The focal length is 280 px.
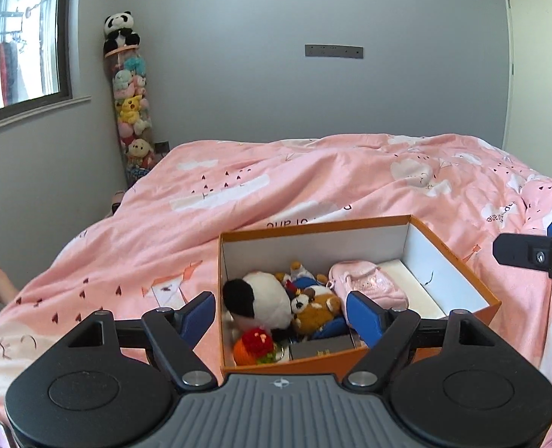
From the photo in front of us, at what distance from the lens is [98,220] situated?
157.3 cm

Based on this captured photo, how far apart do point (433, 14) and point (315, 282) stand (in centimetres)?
232.4

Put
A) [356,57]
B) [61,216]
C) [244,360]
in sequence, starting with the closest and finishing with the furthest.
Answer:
1. [244,360]
2. [61,216]
3. [356,57]

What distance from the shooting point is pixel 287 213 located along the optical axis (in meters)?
0.545

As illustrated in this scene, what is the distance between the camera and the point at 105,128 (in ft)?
5.236

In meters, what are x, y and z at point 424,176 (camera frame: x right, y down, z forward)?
(0.395, -0.128, 0.675)

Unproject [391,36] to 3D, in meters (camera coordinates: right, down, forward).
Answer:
(0.834, -1.371, 1.598)

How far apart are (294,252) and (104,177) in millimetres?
1744

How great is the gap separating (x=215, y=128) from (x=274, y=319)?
1866mm

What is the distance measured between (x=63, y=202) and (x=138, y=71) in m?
1.022

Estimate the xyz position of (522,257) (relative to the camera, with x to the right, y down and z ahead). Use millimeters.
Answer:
(133, 17, 109)

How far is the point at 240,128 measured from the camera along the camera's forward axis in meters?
1.943

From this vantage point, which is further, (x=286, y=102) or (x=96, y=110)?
(x=286, y=102)

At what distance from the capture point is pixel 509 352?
0.055 m

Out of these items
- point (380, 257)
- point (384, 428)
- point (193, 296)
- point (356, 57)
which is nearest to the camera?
point (384, 428)

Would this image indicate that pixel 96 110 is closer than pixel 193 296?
No

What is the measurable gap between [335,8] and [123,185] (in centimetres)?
201.1

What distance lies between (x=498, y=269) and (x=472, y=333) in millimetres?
357

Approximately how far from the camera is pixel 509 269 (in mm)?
299

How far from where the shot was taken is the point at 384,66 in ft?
5.614

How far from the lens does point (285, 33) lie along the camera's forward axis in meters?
1.628

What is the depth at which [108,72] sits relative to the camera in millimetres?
1539

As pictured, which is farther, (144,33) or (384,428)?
(144,33)
